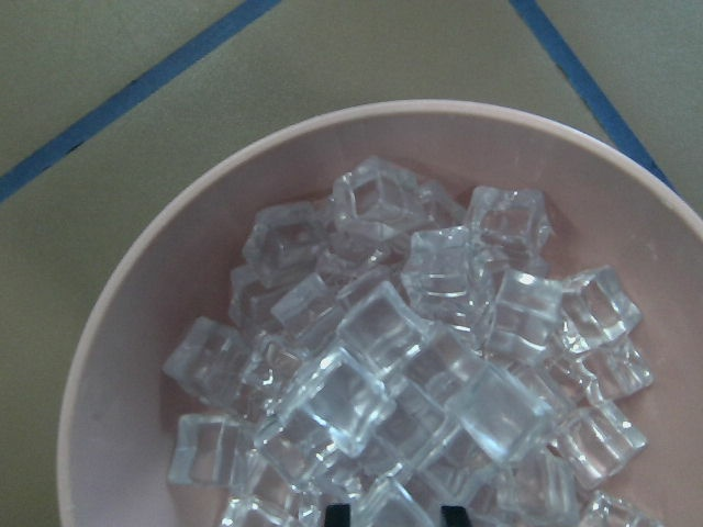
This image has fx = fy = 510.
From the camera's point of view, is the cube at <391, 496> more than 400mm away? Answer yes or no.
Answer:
No
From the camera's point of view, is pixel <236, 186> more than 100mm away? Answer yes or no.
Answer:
Yes
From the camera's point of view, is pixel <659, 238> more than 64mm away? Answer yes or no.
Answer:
Yes
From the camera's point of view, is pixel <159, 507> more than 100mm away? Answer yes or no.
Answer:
Yes
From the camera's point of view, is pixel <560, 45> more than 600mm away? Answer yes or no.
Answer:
No
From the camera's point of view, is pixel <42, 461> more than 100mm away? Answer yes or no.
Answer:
Yes
